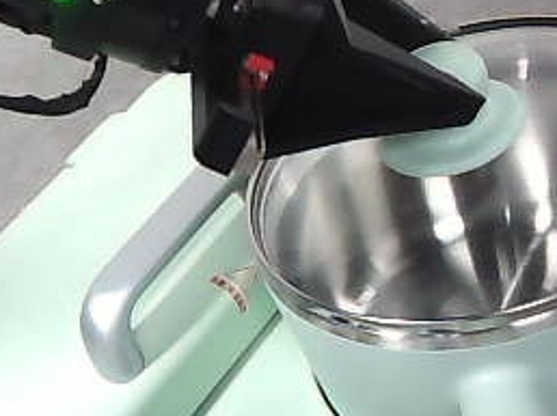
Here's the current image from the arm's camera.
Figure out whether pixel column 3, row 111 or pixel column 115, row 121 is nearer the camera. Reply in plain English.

That's pixel column 115, row 121.

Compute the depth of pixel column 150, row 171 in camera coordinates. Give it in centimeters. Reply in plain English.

I'd estimate 51.8 centimetres.

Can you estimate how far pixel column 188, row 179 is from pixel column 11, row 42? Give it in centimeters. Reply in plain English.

The distance is about 51.9 centimetres.

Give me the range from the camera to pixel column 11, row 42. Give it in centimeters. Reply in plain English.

Around 90.1 centimetres.

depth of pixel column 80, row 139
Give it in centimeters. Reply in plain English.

Its depth is about 73.8 centimetres.

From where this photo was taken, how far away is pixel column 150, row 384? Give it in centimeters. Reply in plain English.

It's roughly 41.1 centimetres from the lens.

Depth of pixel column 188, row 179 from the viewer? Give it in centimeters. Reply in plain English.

Pixel column 188, row 179 sits about 44.7 centimetres away.

